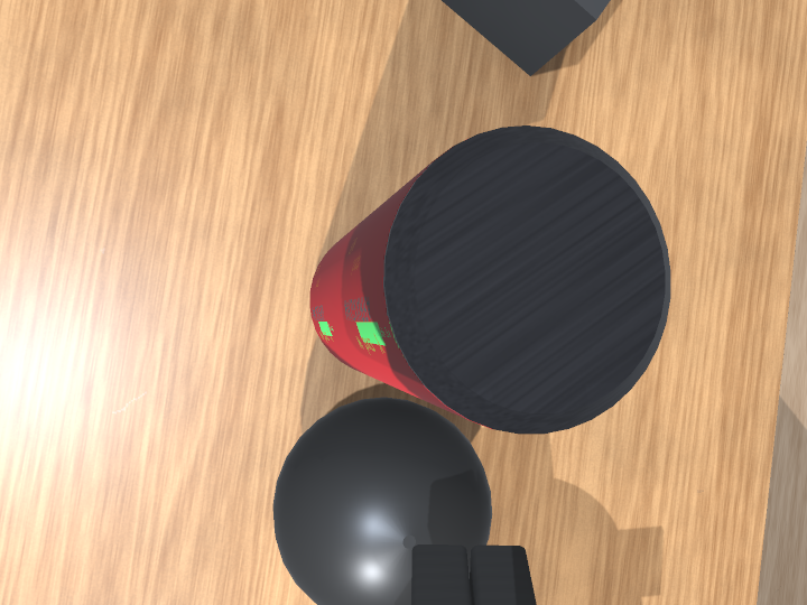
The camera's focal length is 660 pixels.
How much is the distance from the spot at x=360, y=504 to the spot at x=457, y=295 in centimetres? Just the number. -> 9
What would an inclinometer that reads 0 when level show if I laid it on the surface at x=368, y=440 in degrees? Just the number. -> 50
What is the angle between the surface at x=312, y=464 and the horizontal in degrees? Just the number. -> 63
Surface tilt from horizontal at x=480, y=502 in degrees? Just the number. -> 48
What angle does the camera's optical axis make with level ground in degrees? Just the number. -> 76
